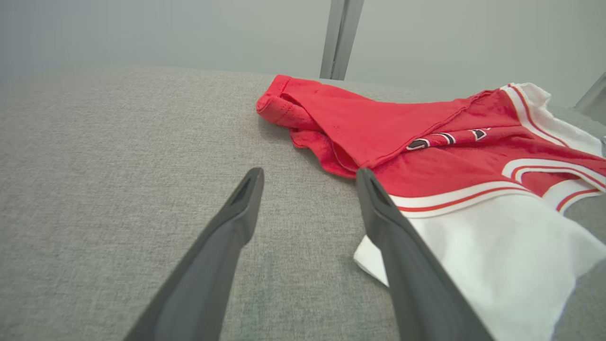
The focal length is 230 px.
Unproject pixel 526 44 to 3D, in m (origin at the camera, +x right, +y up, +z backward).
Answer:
(0.659, 0.347, -0.658)

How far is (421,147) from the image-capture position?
0.213m

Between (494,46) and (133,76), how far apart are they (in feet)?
2.883

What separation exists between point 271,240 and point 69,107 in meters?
0.263

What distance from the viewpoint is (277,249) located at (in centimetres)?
14.7

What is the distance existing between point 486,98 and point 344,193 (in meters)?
0.250

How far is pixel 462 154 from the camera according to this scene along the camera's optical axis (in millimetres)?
223

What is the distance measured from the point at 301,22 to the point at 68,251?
0.597m

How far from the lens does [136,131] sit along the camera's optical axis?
209mm

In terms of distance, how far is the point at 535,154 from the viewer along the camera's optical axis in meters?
0.243

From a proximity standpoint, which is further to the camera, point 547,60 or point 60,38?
point 547,60

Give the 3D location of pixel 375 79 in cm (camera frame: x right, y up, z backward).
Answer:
(20.6, 24.2, -67.9)

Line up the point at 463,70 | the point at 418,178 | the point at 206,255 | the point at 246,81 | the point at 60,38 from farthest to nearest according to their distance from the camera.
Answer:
the point at 463,70 > the point at 60,38 > the point at 246,81 > the point at 418,178 > the point at 206,255

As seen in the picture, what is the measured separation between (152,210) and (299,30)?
556 millimetres

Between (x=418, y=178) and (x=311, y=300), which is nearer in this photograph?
(x=311, y=300)

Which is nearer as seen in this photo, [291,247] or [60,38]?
[291,247]

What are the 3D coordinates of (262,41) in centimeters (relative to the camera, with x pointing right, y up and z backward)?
(-10.5, 30.0, -57.5)

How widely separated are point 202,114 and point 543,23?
0.937 metres

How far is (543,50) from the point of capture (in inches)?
26.60

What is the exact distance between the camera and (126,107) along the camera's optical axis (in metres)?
0.236

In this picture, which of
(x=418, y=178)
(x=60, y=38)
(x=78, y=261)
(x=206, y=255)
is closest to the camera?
(x=206, y=255)

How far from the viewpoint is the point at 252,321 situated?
0.118 meters

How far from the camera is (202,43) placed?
22.05 inches
